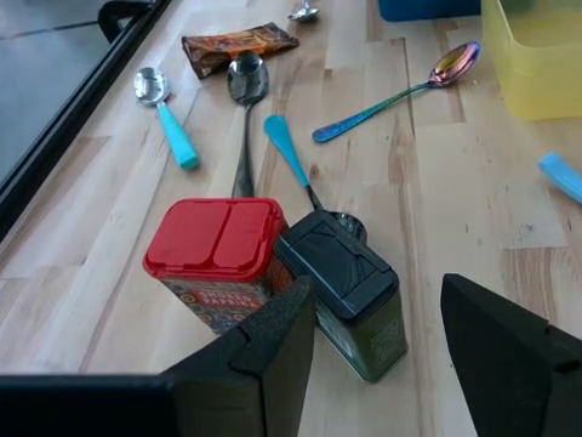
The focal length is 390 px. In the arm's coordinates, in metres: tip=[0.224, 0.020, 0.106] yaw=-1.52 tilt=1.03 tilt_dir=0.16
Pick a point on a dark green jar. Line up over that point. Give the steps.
Dark green jar: at (352, 298)
Going straight down, the gripper lands at: (405, 403)
Error right in the picture ≈ -0.014 m
Error up in the picture ≈ 0.021 m
Picture right, in the arm's axes = (cos(yaw), sin(yaw)) = (cos(-1.52), sin(-1.52)) = (0.051, -0.999)
Picture up, in the arm's axes = (-sin(yaw), cos(yaw)) = (0.999, 0.051)
Move = error right × picture right + error up × picture up = -0.014 × (0.051, -0.999) + 0.021 × (0.999, 0.051) = (0.020, 0.015) m
Target = tip + move = (0.224, 0.020) + (0.020, 0.015) = (0.244, 0.035) m
Length of the move = √(0.020² + 0.015²) = 0.025 m
Already lined up (within 0.02 m)? 0.025 ≥ 0.02, so no
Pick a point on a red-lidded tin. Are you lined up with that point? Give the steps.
Red-lidded tin: at (221, 262)
Going straight down, the gripper lands at: (405, 403)
Error right in the picture ≈ -0.075 m
Error up in the picture ≈ 0.045 m
Picture right, in the arm's axes = (cos(yaw), sin(yaw)) = (cos(-1.52), sin(-1.52)) = (0.051, -0.999)
Picture up, in the arm's axes = (-sin(yaw), cos(yaw)) = (0.999, 0.051)
Move = error right × picture right + error up × picture up = -0.075 × (0.051, -0.999) + 0.045 × (0.999, 0.051) = (0.041, 0.077) m
Target = tip + move = (0.224, 0.020) + (0.041, 0.077) = (0.265, 0.097) m
Length of the move = √(0.041² + 0.077²) = 0.087 m
Lined up (within 0.02 m)? 0.087 ≥ 0.02, so no
